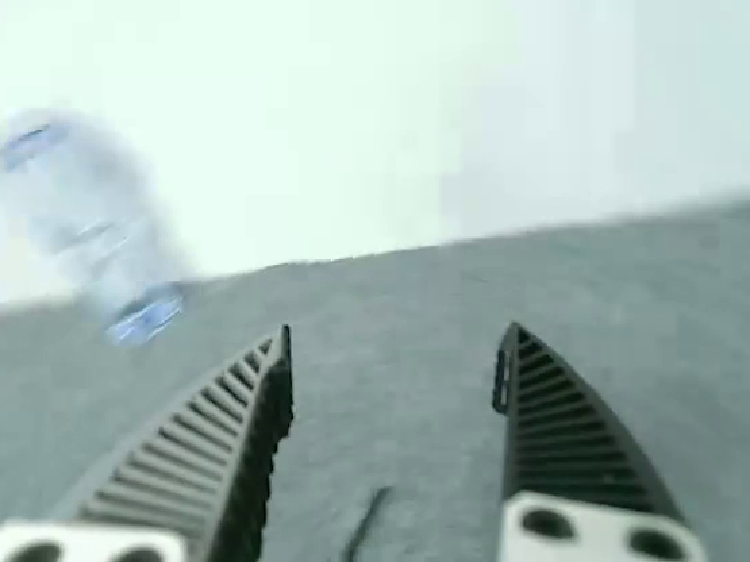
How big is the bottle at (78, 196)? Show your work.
Real size ≈ 21.3 cm
Edges: (13, 120), (177, 312)
Apparent size = √((177 - 13)² + (312 - 120)²) = 253 px
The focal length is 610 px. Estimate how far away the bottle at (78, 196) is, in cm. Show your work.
Distance = focal length · real size / apparent size = 610 · 21.3 / 253 = 51.4 cm
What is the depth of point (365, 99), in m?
0.49
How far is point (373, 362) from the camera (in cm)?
49.9
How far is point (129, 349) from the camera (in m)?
0.55
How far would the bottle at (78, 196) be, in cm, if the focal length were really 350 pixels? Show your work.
Distance = focal length · real size / apparent size = 350 · 21.3 / 253 = 29.5 cm
